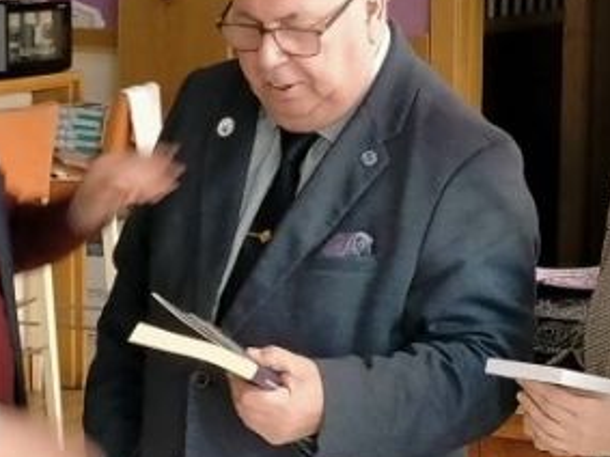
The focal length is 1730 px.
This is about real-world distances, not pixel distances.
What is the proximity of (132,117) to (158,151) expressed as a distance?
3377mm

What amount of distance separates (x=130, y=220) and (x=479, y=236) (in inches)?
22.1

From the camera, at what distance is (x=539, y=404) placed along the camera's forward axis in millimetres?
2194

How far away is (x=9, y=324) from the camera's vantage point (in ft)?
7.68

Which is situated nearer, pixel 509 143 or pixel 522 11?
pixel 509 143

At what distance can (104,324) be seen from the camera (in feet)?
8.31

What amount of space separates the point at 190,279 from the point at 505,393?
0.45 m

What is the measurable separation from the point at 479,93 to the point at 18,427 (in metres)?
5.53

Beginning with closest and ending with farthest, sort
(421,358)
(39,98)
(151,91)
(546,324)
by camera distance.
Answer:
(421,358) → (546,324) → (151,91) → (39,98)

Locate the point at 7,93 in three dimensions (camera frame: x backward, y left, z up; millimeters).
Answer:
(-7087, 1224, 555)

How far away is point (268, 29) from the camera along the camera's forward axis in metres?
2.22

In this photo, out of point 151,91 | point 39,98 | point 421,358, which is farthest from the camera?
point 39,98

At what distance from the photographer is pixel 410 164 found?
222 centimetres

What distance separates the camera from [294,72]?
2.22 m

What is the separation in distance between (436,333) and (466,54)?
5304mm

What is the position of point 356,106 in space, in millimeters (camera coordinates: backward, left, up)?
(-2277, -68, 159)

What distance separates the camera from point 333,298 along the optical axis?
2.21m

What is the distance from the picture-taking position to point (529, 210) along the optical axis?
7.50 feet

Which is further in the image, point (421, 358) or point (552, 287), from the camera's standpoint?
point (552, 287)

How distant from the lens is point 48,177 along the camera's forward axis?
577 centimetres

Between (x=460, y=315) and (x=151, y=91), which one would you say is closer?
(x=460, y=315)

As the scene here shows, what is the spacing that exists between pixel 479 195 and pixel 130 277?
1.86ft

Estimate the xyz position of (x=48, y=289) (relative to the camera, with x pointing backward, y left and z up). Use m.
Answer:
(-5.75, 0.86, -0.20)
